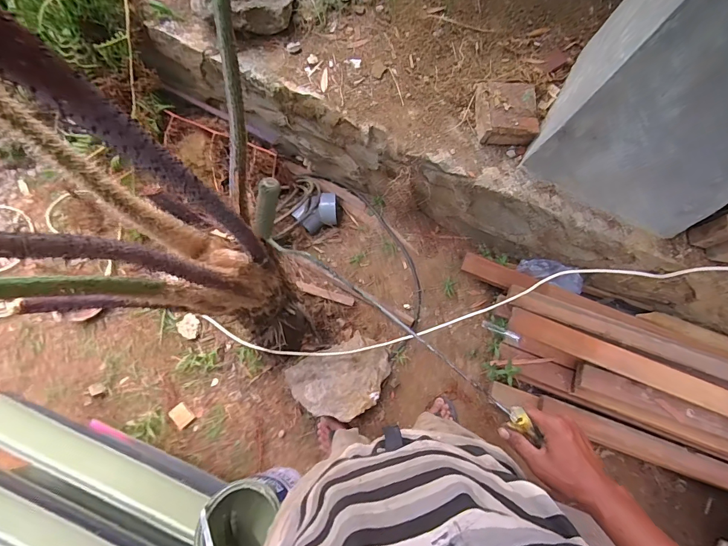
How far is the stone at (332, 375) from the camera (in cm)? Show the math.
Edges: (293, 398), (388, 352)
Actual size: about 34.2 cm
Size in the image = sqrt((388 - 293)^2 + (398 - 352)^2) = 106 px
Focal length: about 380 px
Depth = focal length * actual size / size in the image = 380 * 34.2 / 106 = 122.6 cm
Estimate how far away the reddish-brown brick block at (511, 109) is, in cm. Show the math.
Edges: (474, 114), (538, 114)
Actual size: about 18.1 cm
Size in the image = 538 - 474 = 64 px
Depth = focal length * actual size / size in the image = 380 * 18.1 / 64 = 107.5 cm
